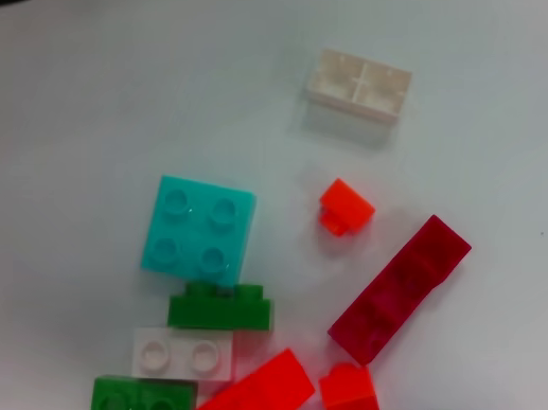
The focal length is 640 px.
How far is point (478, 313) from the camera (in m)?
0.201
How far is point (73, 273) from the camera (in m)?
0.212
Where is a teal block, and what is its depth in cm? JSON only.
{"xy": [200, 231], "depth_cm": 20.3}
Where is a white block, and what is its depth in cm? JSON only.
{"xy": [358, 87], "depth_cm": 20.4}
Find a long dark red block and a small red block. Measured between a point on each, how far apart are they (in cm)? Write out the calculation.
Long dark red block: at (400, 288), depth ≈ 19.5 cm
Small red block: at (347, 205), depth ≈ 19.5 cm
Gap across the image ≈ 3.0 cm
Depth gap = 19.5 - 19.5 = 0.0 cm
Distance = √(gap across the image² + depth gap²) = √(3.0² + 0.0²) = 3.0 cm
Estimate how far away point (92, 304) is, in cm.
21.1
